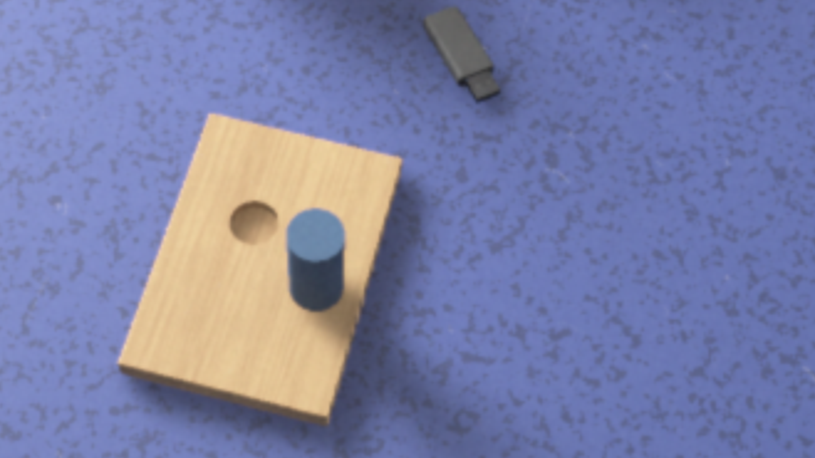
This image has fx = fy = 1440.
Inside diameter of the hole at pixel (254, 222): 2.1 cm
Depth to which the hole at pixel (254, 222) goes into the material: 0.6 cm
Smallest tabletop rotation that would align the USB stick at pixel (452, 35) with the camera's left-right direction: 64°
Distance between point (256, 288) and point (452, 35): 15.6 cm
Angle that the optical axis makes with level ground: 62°
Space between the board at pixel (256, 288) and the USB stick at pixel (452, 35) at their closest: 4.9 cm
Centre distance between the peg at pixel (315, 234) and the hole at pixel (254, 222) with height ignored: 4.0 cm
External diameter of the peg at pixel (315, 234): 2.3 cm
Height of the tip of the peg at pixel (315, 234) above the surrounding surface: 4.8 cm
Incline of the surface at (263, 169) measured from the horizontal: 0°
